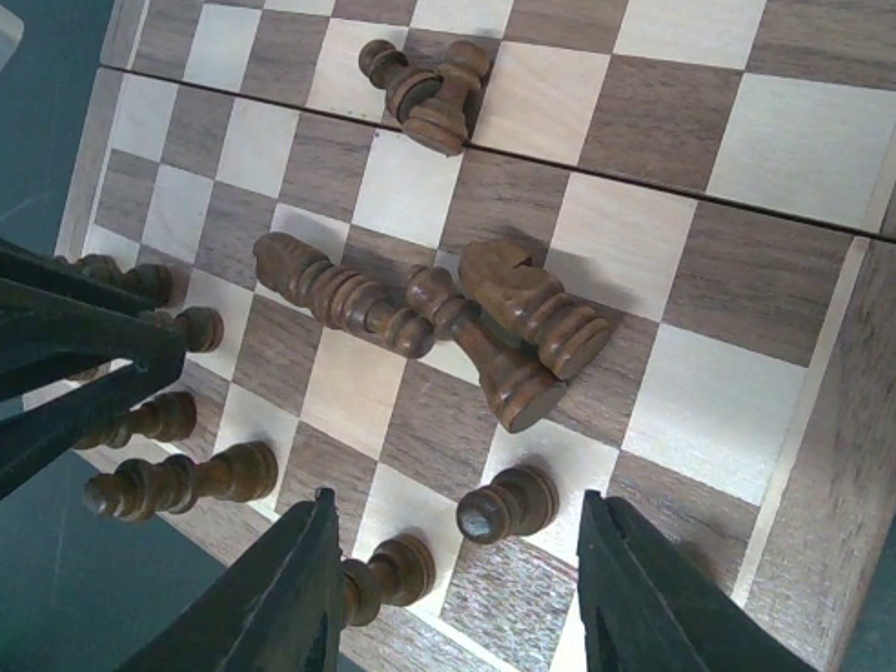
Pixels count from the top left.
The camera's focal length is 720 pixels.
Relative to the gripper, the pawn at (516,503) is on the right.
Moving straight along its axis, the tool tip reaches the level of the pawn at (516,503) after 5 cm.
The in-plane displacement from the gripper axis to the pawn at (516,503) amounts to 1 cm to the right and 4 cm down.
